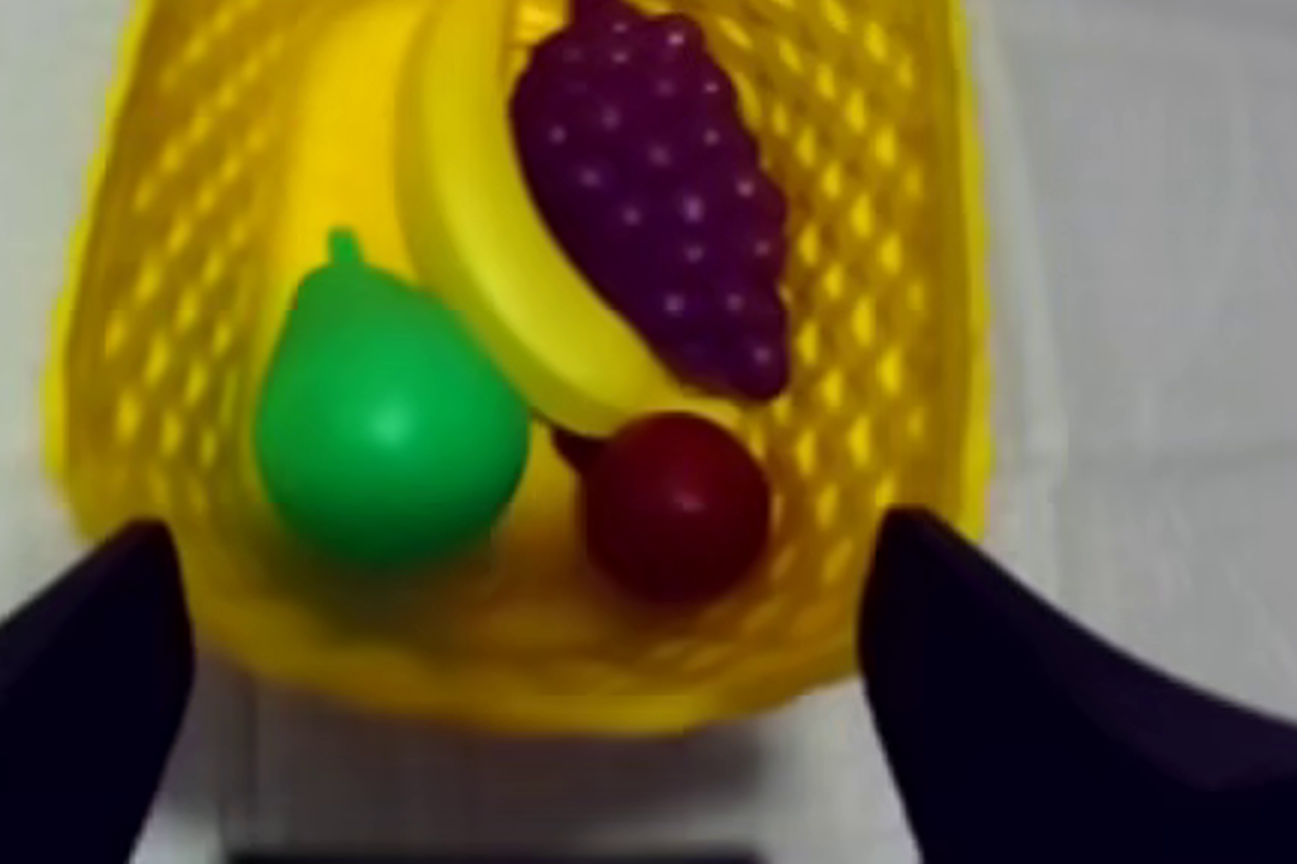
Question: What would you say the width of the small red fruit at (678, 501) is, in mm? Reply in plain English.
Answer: In reality, the small red fruit at (678, 501) is 43 mm wide.

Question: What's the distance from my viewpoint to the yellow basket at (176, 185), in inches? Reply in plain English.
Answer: The camera sees the yellow basket at (176, 185) at a depth of 9.6 in.

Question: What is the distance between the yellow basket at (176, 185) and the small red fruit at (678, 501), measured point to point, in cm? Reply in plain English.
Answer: The actual distance between the yellow basket at (176, 185) and the small red fruit at (678, 501) is close to 12.9 cm.

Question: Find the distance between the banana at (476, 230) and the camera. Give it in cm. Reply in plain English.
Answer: Relative to the camera, the banana at (476, 230) sits at a depth of 29.4 cm.

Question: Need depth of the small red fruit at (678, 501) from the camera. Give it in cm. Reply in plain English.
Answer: In camera coordinates, the small red fruit at (678, 501) has a depth of 25.2 cm.

